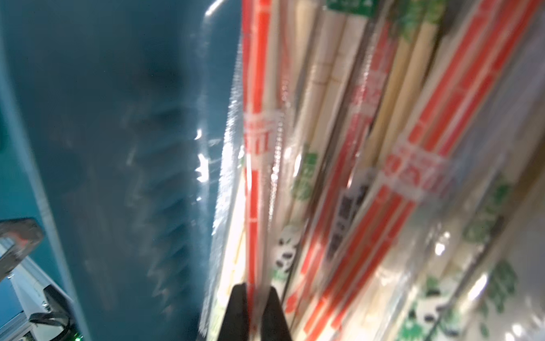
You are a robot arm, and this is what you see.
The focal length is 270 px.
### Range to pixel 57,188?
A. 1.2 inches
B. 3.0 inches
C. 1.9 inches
B. 3.0 inches

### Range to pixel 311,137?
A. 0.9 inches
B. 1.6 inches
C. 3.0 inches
C. 3.0 inches

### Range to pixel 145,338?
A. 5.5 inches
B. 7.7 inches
A. 5.5 inches

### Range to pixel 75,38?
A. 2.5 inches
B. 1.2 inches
A. 2.5 inches

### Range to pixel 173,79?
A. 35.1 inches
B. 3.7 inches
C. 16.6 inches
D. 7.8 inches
B. 3.7 inches

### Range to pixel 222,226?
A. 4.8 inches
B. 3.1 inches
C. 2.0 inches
A. 4.8 inches

